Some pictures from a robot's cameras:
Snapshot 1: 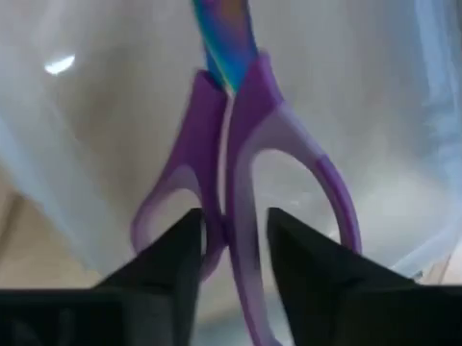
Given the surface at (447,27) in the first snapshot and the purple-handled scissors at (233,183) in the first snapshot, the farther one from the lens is the surface at (447,27) in the first snapshot.
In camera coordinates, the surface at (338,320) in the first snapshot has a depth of 6.3 cm.
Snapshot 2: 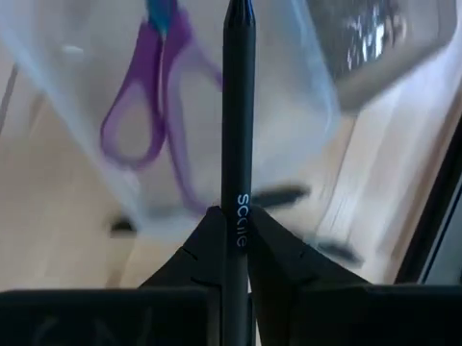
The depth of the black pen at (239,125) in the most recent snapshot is 10.1 cm.
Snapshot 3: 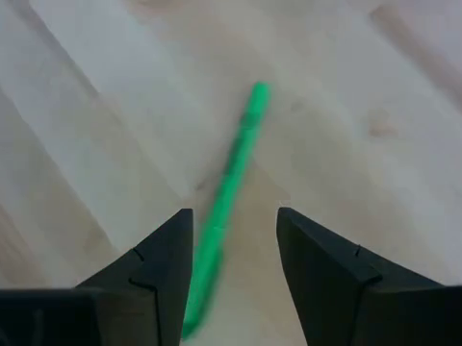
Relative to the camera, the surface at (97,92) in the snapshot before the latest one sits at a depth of 16.5 cm.
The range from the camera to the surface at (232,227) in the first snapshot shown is 10.5 cm.
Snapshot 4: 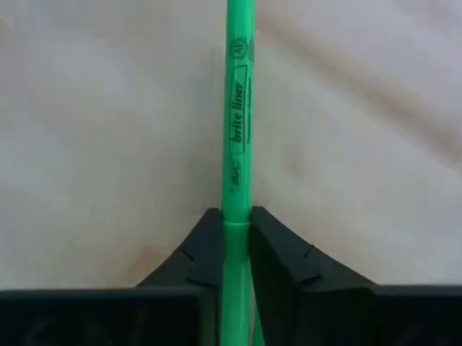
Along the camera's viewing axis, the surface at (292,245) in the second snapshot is 7.7 cm out.
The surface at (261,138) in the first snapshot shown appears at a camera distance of 10.1 cm.
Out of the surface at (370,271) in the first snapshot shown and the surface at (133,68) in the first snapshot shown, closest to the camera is the surface at (370,271) in the first snapshot shown.
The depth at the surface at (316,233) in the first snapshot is 8.5 cm.
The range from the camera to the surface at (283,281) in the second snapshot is 6.6 cm.
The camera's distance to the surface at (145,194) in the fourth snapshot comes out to 12.0 cm.
